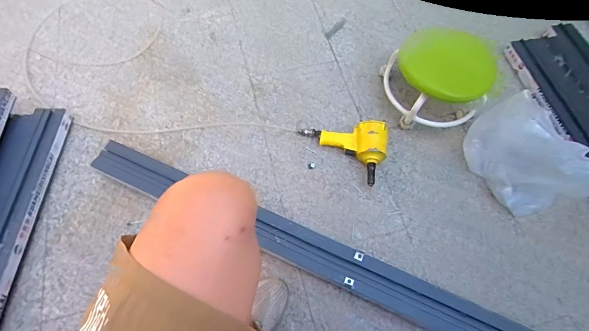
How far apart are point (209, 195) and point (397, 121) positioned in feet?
2.676

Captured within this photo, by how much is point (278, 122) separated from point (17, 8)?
3.474 feet

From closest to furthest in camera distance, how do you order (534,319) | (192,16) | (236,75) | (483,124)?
1. (534,319)
2. (483,124)
3. (236,75)
4. (192,16)

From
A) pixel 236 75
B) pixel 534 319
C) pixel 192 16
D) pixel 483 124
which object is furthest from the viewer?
pixel 192 16

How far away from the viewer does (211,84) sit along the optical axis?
110.2cm

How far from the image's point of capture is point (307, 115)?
41.68 inches

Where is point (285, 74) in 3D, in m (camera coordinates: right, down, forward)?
(-0.029, -0.302, 1.140)

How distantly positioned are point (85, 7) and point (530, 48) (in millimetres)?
1601

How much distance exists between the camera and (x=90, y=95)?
106.3 centimetres

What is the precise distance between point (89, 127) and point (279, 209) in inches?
24.09

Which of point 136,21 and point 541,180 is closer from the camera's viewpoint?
point 541,180

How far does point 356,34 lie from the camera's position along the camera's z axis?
124.4cm

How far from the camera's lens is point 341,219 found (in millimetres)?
913

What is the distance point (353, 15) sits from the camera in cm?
130.0

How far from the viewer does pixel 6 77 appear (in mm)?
1074

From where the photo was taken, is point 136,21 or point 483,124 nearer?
point 483,124

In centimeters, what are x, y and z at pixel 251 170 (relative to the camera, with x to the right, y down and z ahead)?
(-12.0, 1.3, 96.8)

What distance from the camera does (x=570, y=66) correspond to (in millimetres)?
1170

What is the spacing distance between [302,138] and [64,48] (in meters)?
0.868

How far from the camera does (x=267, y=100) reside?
1086 mm

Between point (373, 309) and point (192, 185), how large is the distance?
0.606 m

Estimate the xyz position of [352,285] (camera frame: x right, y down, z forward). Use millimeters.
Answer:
(130, 270, 772)

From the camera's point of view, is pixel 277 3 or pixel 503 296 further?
pixel 277 3
